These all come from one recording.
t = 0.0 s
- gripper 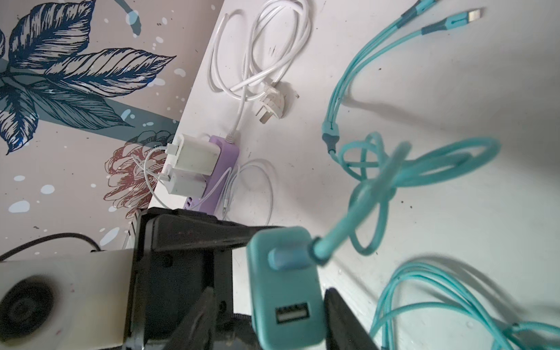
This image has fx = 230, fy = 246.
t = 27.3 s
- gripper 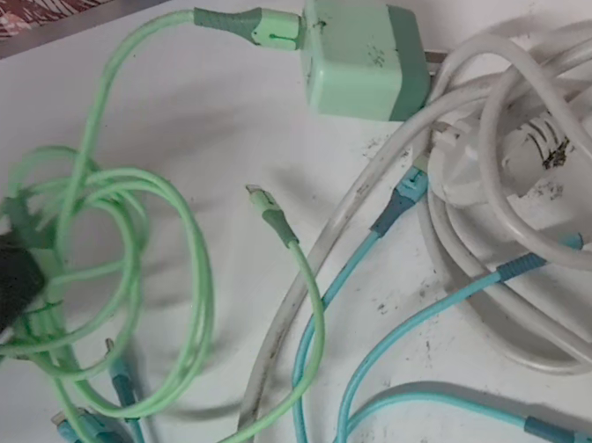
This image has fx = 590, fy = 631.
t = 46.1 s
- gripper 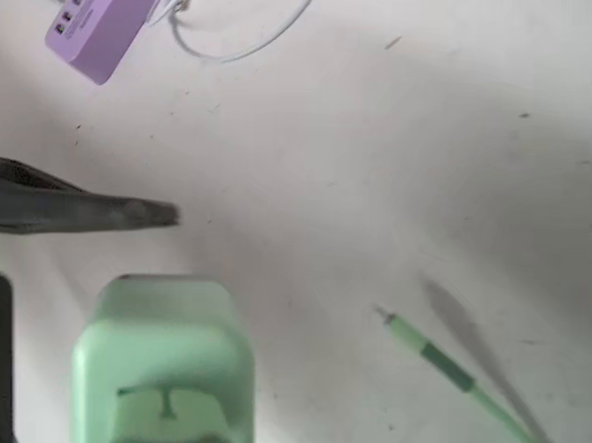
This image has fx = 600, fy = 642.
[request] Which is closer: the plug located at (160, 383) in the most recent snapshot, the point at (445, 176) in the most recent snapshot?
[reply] plug located at (160, 383) in the most recent snapshot
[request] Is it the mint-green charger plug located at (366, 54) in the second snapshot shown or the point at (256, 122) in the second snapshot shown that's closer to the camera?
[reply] mint-green charger plug located at (366, 54) in the second snapshot shown
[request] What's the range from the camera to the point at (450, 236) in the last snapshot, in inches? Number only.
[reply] 10.0
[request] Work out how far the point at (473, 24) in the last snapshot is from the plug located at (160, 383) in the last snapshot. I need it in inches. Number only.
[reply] 9.3
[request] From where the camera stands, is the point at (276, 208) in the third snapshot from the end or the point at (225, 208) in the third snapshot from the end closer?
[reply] point at (276, 208) in the third snapshot from the end
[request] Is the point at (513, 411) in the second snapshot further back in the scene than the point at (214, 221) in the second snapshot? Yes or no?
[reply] No
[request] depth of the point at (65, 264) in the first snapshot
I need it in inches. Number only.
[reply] 3.9
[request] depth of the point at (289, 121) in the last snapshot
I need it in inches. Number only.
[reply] 12.0
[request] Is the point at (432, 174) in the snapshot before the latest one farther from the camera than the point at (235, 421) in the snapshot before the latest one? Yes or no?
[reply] No
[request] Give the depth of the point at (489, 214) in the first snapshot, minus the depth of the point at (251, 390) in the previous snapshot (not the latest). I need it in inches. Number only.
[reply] -3.5
